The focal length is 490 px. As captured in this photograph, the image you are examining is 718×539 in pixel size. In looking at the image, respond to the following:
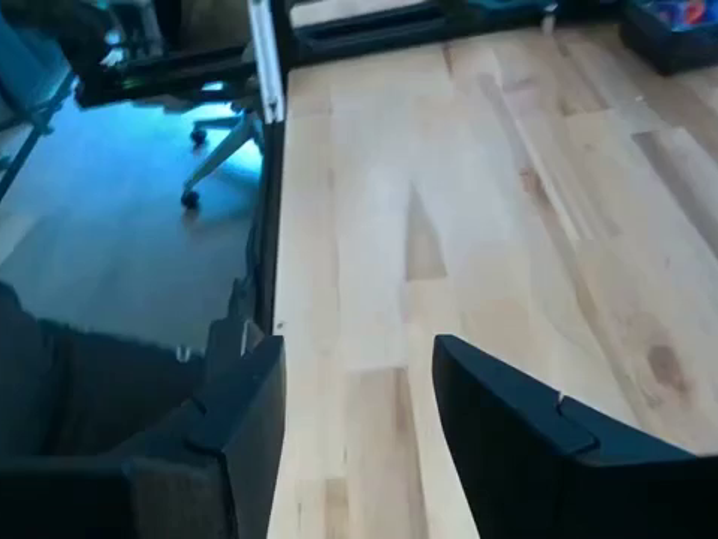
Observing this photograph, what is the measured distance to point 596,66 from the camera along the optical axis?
1.692ft

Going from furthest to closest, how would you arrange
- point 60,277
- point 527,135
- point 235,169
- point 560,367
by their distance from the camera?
point 235,169 → point 60,277 → point 527,135 → point 560,367

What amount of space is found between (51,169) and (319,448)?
88.91 inches

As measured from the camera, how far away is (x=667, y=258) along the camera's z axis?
1.175 ft

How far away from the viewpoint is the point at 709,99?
1.506 feet

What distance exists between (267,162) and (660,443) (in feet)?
1.516

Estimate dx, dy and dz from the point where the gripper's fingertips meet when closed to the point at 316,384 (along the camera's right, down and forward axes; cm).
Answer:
(-3.2, 5.9, 21.9)

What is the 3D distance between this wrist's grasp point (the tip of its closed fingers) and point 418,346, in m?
0.234

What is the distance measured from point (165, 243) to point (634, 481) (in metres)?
1.741

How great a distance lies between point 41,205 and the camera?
1876mm

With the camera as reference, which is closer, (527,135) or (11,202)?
(527,135)

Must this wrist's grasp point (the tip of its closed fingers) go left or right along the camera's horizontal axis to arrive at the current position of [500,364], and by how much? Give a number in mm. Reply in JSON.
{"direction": "right", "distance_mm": 23}

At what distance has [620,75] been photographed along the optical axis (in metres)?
0.501

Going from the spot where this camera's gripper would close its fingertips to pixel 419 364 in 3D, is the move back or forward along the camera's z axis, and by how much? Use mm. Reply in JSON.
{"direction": "forward", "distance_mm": 220}

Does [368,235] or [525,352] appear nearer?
[525,352]

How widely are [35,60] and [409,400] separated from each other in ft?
9.878

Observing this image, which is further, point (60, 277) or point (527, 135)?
point (60, 277)

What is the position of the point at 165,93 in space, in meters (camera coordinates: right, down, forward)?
(-0.254, -0.230, 0.616)

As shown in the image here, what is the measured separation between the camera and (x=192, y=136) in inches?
79.25

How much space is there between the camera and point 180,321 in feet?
4.636

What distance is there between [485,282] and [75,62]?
55.5 centimetres

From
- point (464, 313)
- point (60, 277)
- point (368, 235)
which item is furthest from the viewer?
point (60, 277)

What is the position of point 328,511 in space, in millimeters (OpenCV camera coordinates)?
(-18, 139, 278)

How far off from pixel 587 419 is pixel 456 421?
2.8 centimetres

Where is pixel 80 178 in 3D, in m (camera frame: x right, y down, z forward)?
(-1.182, -0.383, 1.961)

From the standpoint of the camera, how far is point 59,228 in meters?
1.768

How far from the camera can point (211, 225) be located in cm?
166.3
